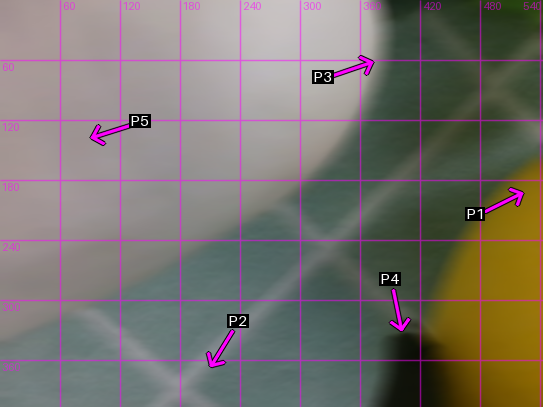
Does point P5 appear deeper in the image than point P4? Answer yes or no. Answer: No
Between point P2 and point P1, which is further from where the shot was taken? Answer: Point P2
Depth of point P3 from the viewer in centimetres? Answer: 10.0 cm
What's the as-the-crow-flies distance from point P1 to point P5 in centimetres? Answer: 6.1 cm
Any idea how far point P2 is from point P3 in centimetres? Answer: 8.2 cm
